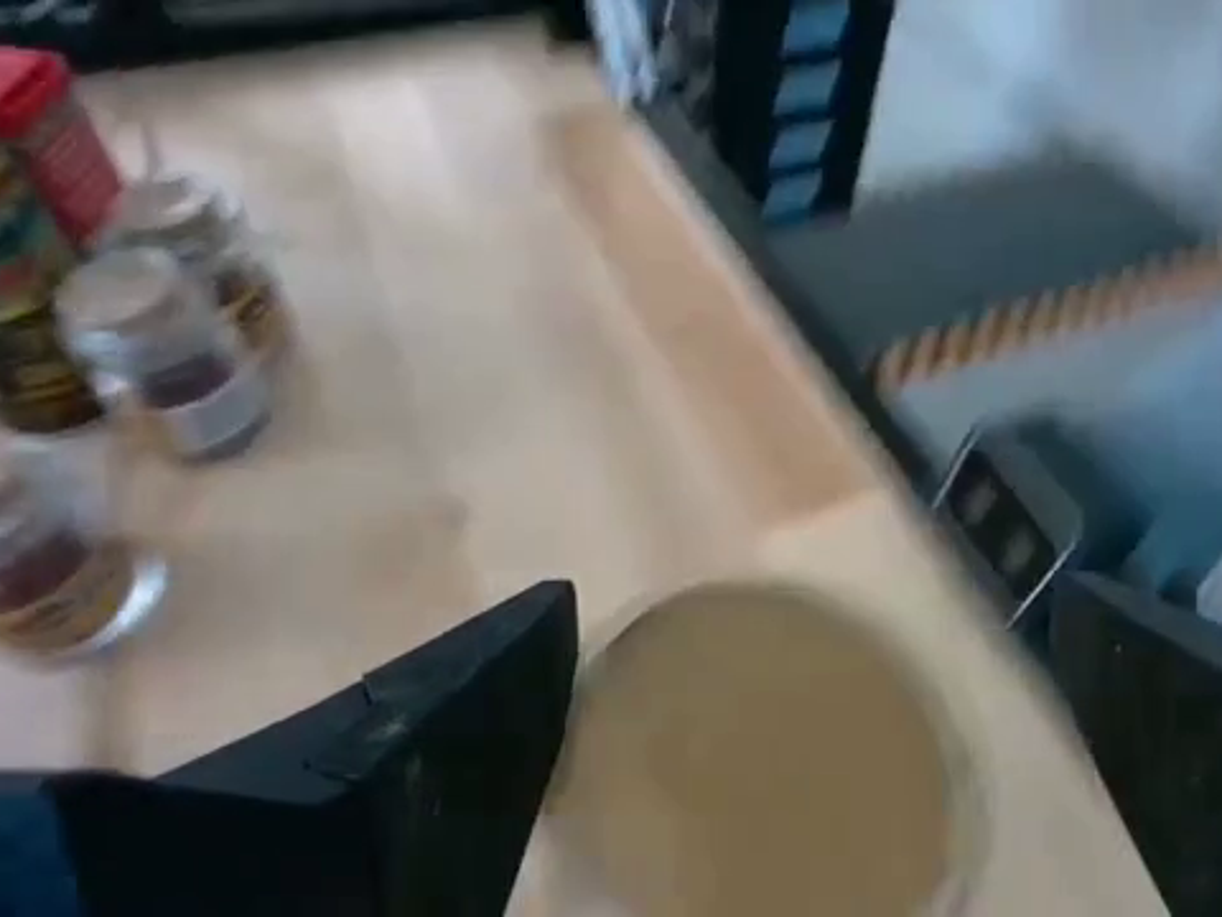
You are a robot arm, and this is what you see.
what depth is the tan-lidded spice jar at <176, 215> at
A rough figure will do.
Answer:
Approximately 25 cm
Can I get the width of the tan-lidded seasoning jar at <148, 332>? A rough figure will do.
Answer:
Approximately 3 cm
the depth at the tan-lidded seasoning jar at <148, 332>? A rough figure will do.
Answer:
Approximately 23 cm
How far would I have to move to get from the tan-lidded spice jar at <176, 215> to the tan-lidded seasoning jar at <148, 332> in a straight line? A rough figure will do.
Answer:
Approximately 5 cm
